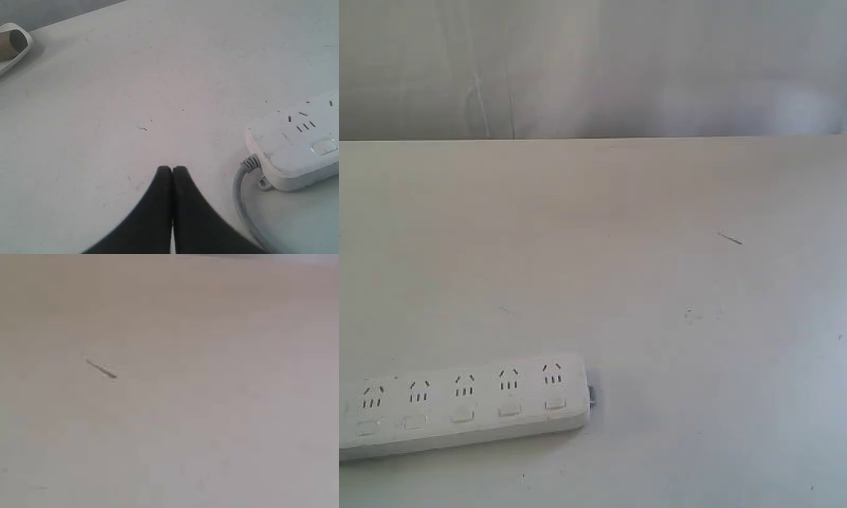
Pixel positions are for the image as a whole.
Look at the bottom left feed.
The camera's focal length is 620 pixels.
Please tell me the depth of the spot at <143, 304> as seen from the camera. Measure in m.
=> The spot at <143, 304> appears at a camera distance of 0.573 m.
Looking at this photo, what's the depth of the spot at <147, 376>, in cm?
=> Seen from the camera, the spot at <147, 376> lies at a depth of 47.0 cm.
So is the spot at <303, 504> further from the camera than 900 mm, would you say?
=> No
